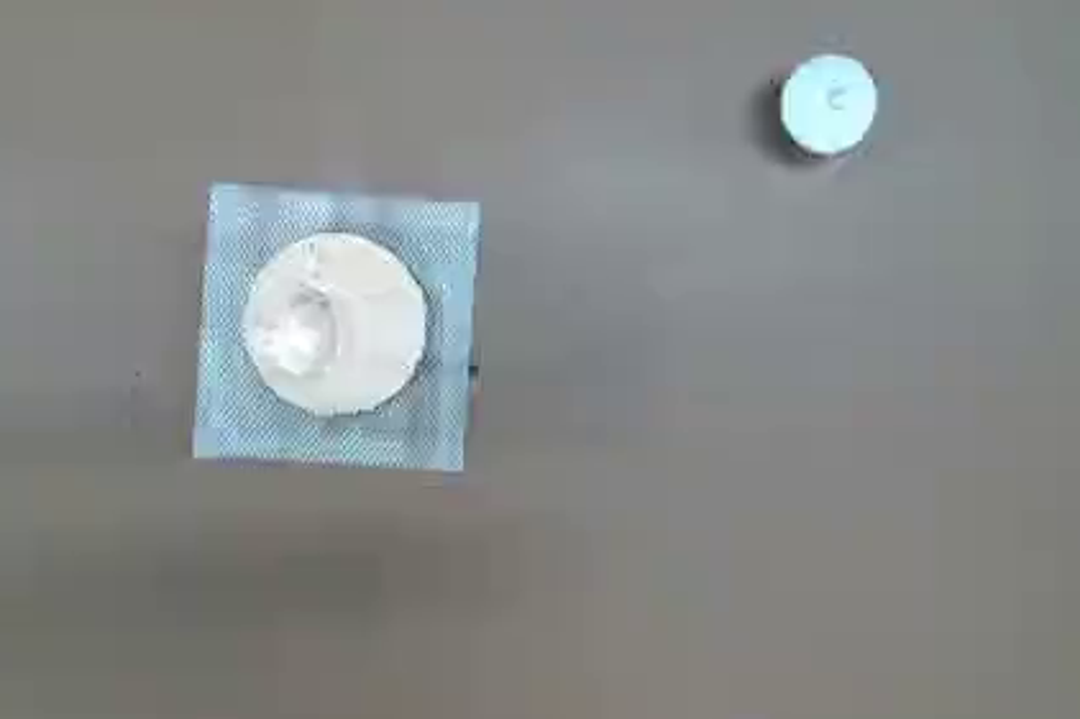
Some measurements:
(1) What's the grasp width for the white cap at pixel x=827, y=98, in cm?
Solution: I'd say 5.0 cm.
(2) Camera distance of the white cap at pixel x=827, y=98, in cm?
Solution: Estimated at 53.0 cm.
